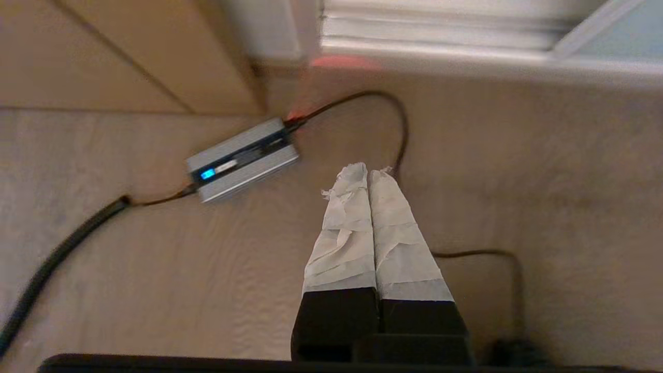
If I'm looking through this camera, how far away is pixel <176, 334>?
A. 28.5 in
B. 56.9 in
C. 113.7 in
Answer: A. 28.5 in
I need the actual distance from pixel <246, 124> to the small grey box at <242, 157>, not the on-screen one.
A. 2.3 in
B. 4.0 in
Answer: B. 4.0 in
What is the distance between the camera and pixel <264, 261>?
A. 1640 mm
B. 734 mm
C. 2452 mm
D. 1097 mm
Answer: B. 734 mm
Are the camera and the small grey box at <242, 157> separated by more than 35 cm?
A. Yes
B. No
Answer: A. Yes
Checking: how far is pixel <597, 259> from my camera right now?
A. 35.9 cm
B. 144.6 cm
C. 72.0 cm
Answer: C. 72.0 cm
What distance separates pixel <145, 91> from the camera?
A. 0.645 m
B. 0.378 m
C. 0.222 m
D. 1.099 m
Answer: A. 0.645 m
